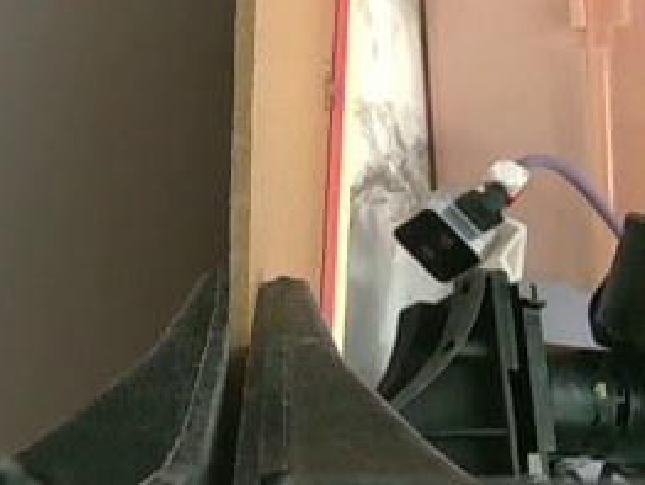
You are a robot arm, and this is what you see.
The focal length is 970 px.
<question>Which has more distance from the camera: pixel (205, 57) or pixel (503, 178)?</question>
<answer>pixel (503, 178)</answer>
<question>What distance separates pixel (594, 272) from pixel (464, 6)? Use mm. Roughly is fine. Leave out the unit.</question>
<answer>192</answer>
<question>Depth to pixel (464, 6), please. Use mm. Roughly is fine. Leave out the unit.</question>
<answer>620</answer>
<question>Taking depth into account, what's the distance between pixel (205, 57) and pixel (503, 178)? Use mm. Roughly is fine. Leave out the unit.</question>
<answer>245</answer>
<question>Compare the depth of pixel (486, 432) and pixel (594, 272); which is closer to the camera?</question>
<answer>pixel (486, 432)</answer>
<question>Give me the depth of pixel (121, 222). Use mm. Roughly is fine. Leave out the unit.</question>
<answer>284</answer>
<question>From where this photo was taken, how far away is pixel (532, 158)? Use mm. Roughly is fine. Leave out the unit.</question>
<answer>622</answer>
